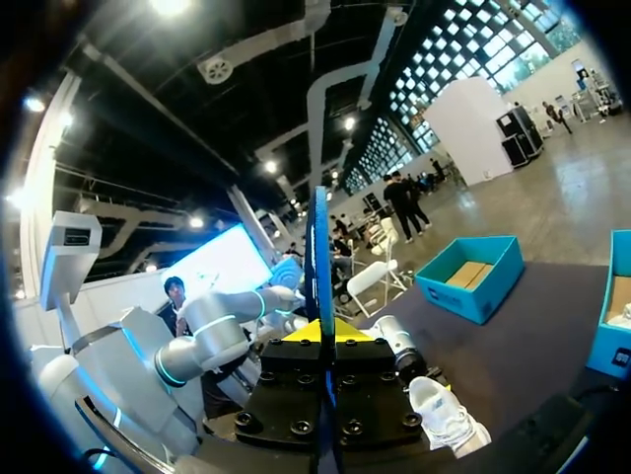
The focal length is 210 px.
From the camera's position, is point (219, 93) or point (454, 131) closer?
point (219, 93)

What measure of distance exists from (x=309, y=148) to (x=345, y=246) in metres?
3.701

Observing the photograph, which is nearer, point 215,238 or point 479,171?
point 215,238

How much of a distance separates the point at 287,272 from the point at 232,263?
154.5 cm

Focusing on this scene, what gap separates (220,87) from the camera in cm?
298.4

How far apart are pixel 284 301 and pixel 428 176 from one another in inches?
285.39

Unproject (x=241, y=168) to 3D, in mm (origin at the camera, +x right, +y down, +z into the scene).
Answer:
(-2621, -2206, 5480)

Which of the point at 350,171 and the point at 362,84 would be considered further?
the point at 350,171

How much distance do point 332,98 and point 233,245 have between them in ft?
17.361

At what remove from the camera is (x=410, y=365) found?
0.412 m

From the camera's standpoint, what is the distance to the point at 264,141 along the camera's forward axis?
518.7 centimetres

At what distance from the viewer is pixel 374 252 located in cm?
315.4

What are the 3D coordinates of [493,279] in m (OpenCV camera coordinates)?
(0.502, 0.113, 0.483)

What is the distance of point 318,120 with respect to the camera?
5.486 metres

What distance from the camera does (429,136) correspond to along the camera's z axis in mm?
5629

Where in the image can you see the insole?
(319,257)

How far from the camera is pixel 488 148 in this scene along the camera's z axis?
3703 millimetres

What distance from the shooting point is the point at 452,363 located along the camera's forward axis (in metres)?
0.444
